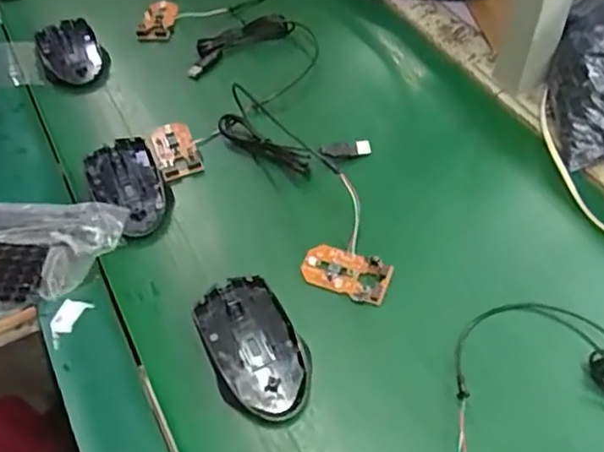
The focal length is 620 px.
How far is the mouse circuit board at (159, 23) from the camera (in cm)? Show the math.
Edges: (137, 39), (177, 5)
Real span ≈ 6.0 cm
Span in pixels = √((177 - 137)² + (39 - 5)²) = 52 px
Distance = focal length · real span / span in pixels = 620 · 6.0 / 52 = 71.5 cm
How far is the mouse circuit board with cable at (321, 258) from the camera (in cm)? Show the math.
Edges: (252, 95), (355, 302)
Real span ≈ 20.4 cm
Span in pixels = √((355 - 252)² + (302 - 95)²) = 231 px
Distance = focal length · real span / span in pixels = 620 · 20.4 / 231 = 54.8 cm
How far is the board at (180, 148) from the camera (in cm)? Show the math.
Edges: (165, 124), (185, 176)
Real span ≈ 5.2 cm
Span in pixels = √((185 - 165)² + (176 - 124)²) = 56 px
Distance = focal length · real span / span in pixels = 620 · 5.2 / 56 = 57.6 cm
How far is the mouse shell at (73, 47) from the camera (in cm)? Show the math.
Edges: (61, 21), (88, 84)
Real span ≈ 7.6 cm
Span in pixels = √((88 - 61)² + (84 - 21)²) = 69 px
Distance = focal length · real span / span in pixels = 620 · 7.6 / 69 = 68.3 cm
